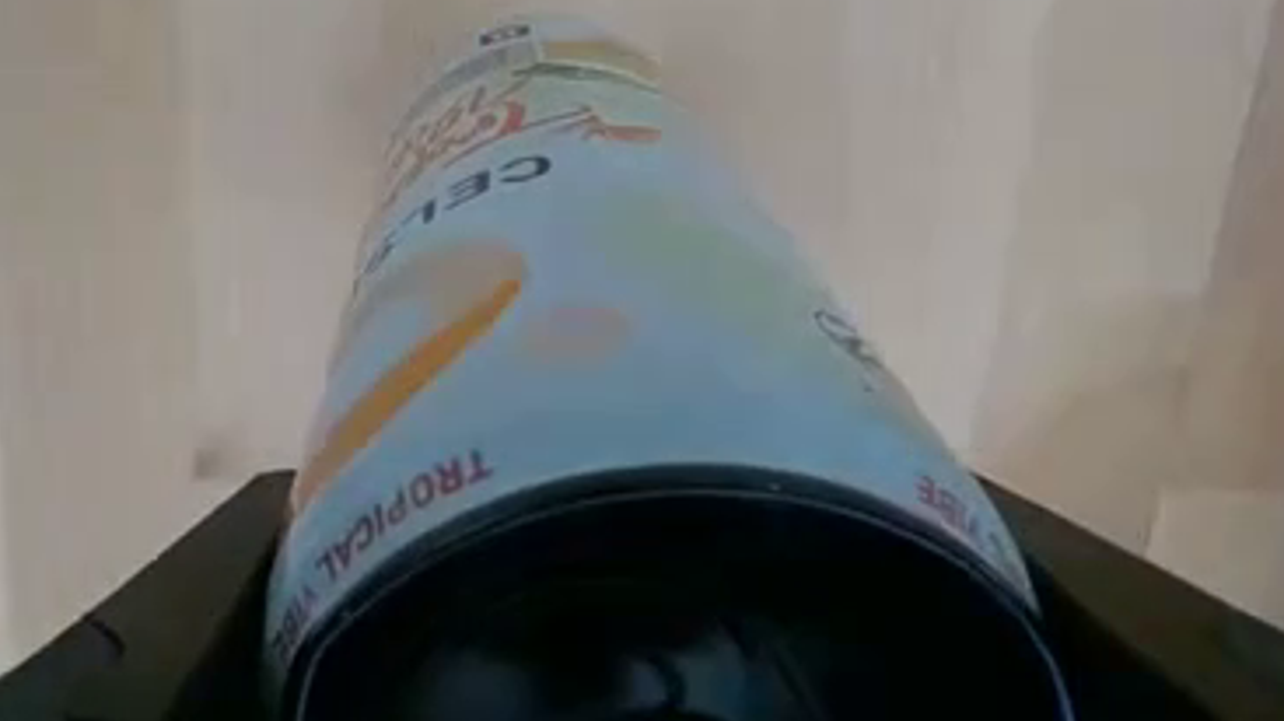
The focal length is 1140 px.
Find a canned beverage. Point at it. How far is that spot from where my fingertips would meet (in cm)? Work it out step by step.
Where the fingertips would meet: pixel (599, 543), depth ≈ 10.9 cm
Canned beverage: pixel (669, 684), depth ≈ 7.6 cm
Ahead = object depth - fingertip depth = 7.6 - 10.9 = -3.3 cm
Right of the fingertips ≈ 0.2 cm
Down from the fingertips ≈ 0.4 cm
Total distance = √(ahead² + right² + down²) = √((-3.3)² + 0.2² + 0.4²) = 3.3 cm
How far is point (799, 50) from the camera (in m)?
0.25
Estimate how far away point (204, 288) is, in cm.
26.7
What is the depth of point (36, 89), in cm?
25.5
